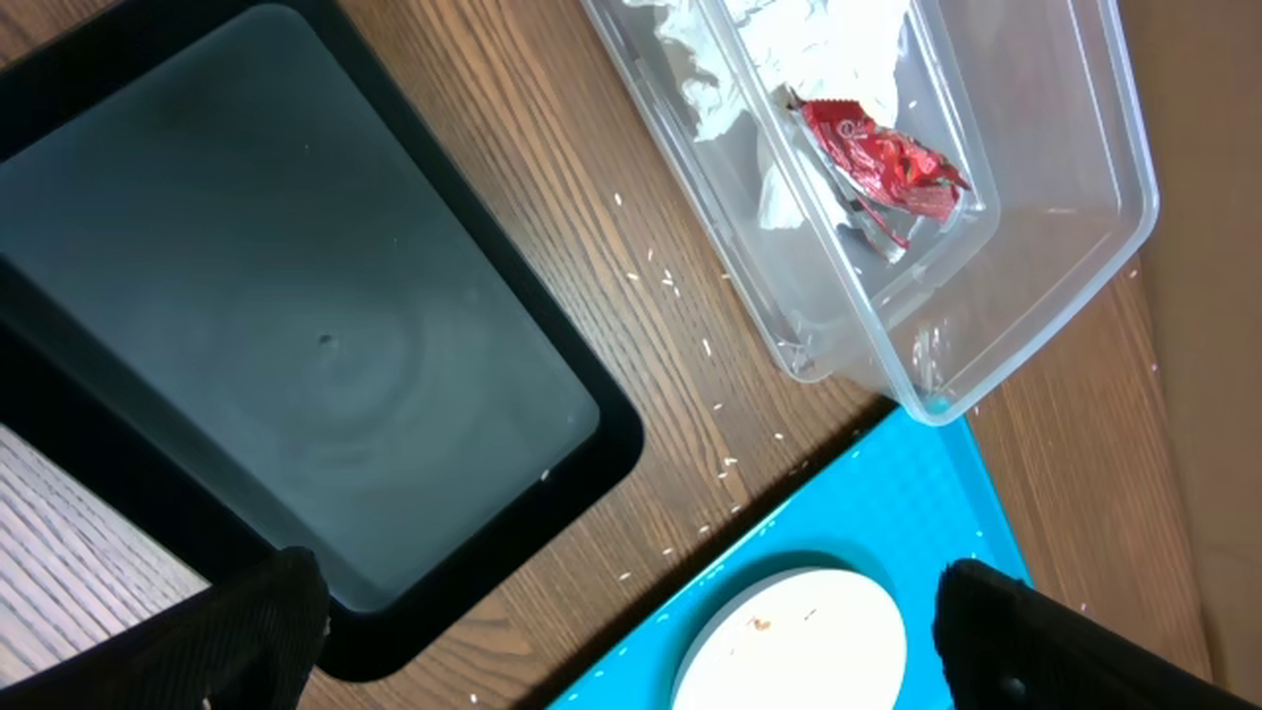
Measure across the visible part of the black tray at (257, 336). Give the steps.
True size ≈ 28.1 cm
Opposite edges: (46, 45), (463, 613)
Size in pixels = √((463 - 46)² + (613 - 45)²) = 705 px
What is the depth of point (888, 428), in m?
0.432
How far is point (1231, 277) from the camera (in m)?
0.455
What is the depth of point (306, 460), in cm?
30.2
